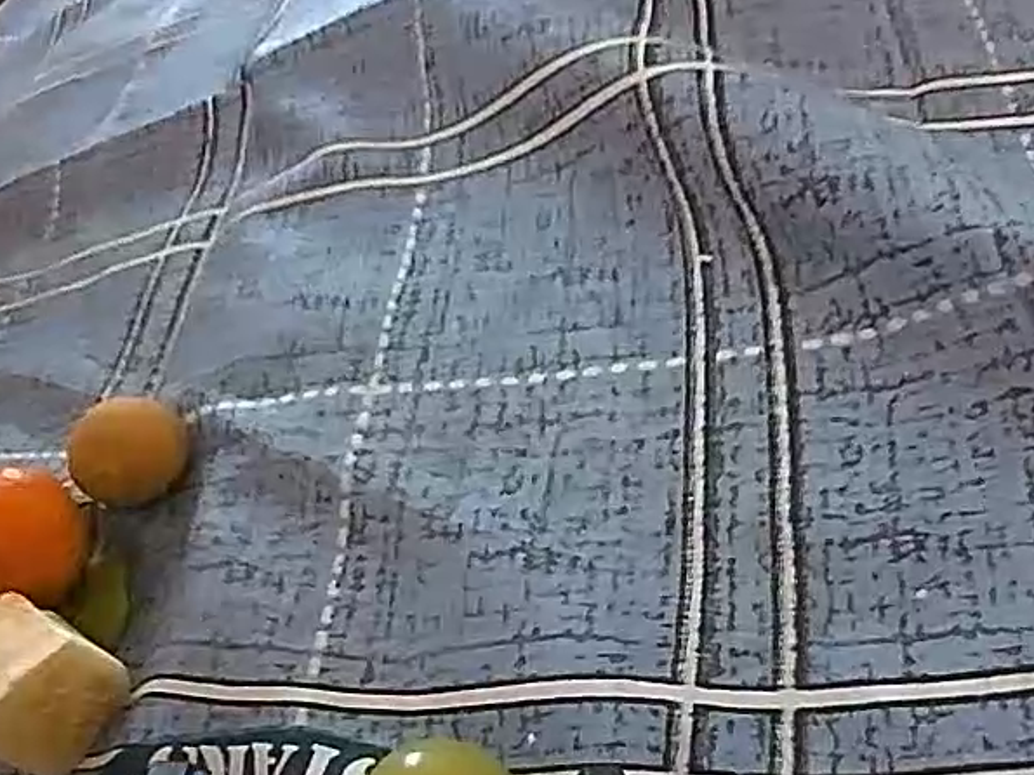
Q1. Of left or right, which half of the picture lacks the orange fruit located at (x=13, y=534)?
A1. Right

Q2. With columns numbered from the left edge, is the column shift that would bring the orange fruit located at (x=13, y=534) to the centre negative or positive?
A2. Positive

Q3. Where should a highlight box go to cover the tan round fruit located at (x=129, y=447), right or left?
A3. Left

